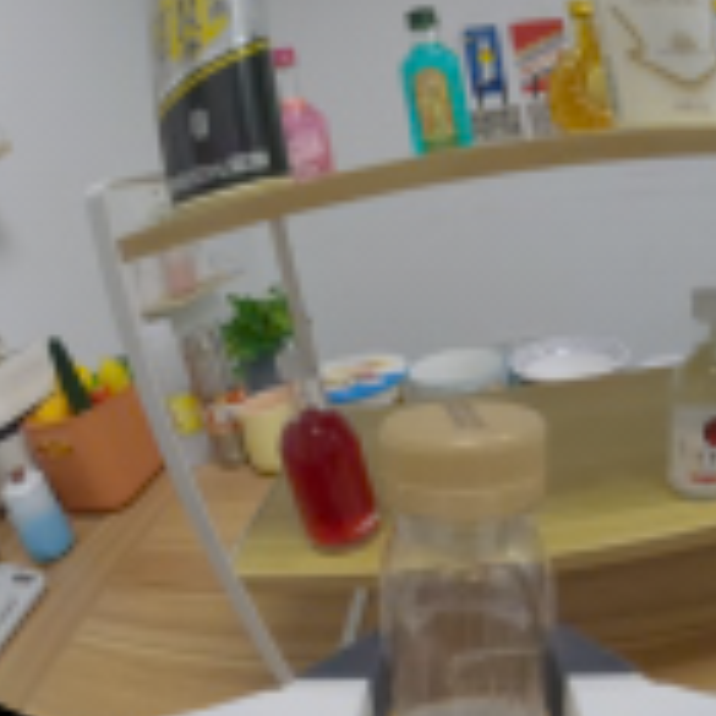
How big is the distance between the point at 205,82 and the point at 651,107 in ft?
0.56

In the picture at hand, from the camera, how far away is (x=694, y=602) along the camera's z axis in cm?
31.3

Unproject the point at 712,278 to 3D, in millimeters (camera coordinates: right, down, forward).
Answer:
(1393, -333, 1776)

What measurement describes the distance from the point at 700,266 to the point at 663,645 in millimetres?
1950

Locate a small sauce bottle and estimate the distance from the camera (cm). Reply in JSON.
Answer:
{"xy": [712, 425], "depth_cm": 19.2}

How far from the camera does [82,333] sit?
1.14m

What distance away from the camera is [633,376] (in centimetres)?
35.6

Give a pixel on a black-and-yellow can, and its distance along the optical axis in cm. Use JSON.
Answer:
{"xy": [211, 58], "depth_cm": 18.4}

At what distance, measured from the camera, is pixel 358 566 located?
0.792 ft

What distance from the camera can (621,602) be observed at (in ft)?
1.12

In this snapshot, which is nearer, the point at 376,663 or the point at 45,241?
the point at 376,663

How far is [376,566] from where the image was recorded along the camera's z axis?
0.781ft

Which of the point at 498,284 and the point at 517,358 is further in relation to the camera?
the point at 498,284

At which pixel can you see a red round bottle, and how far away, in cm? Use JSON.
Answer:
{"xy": [327, 474], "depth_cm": 24.0}

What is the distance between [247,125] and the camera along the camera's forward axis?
196mm

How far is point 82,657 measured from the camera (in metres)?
0.41

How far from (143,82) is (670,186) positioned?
189.1 centimetres

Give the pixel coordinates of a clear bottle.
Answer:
[468, 663]

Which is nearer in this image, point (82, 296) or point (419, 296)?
point (82, 296)

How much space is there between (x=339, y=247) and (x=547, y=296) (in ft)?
2.73

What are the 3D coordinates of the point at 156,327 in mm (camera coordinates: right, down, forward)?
(-294, -44, 735)

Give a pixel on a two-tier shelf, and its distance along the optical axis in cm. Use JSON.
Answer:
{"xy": [572, 149], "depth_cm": 15.6}
